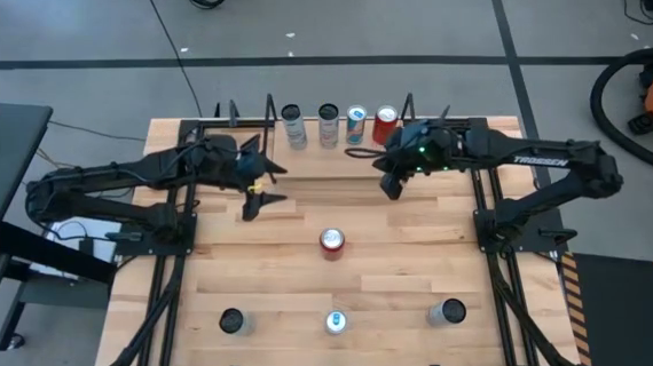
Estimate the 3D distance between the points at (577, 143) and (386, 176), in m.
0.351
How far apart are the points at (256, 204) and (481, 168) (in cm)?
44.5
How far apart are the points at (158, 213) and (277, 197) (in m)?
0.317
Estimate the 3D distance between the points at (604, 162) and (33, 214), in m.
1.097
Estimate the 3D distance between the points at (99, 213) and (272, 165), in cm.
38.2
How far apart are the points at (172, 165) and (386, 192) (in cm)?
42.8
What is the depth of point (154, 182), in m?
0.695
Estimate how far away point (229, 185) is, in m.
0.768
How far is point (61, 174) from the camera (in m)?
0.668
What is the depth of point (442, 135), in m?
0.656
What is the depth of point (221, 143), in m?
0.690
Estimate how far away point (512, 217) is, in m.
0.885
